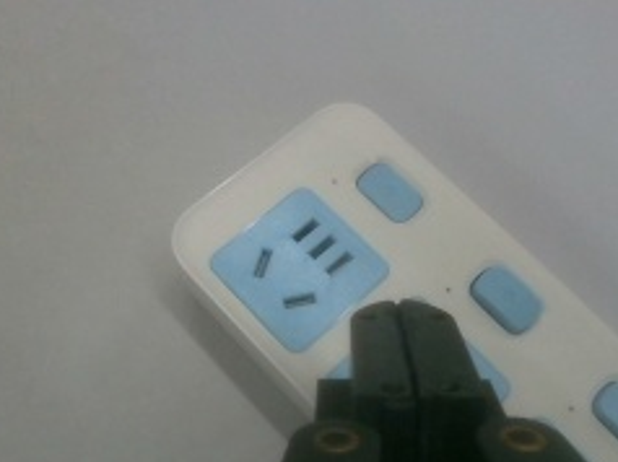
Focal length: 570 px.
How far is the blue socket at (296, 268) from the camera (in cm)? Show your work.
Physical size ~ 3.4 cm
Opposite edges: (252, 310), (345, 223)
Size in pixels = sqrt((345 - 252)**2 + (310 - 223)**2) = 127 px
Depth = focal length * physical size / size in pixels = 570 * 3.4 / 127 = 15.3 cm
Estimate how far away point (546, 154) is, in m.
0.20
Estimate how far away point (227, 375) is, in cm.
16.4
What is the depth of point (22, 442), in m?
0.15
